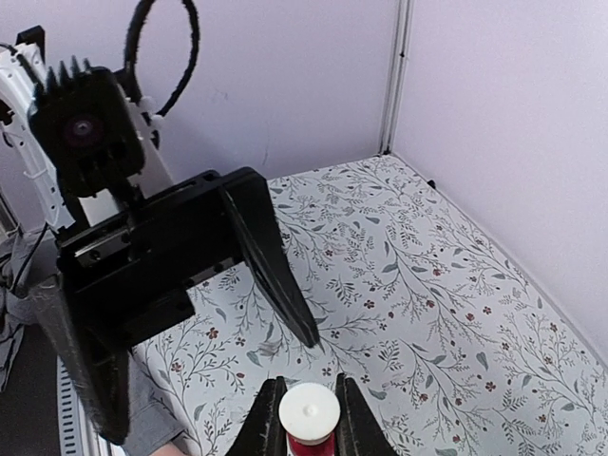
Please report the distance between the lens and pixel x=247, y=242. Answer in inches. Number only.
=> 5.4
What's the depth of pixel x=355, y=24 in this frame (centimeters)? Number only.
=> 64.9
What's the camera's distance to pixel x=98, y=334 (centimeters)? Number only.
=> 13.0
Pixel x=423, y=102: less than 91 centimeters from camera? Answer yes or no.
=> yes
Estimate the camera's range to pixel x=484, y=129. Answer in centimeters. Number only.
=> 57.9
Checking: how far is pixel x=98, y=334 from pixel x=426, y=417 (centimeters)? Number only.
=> 40.4
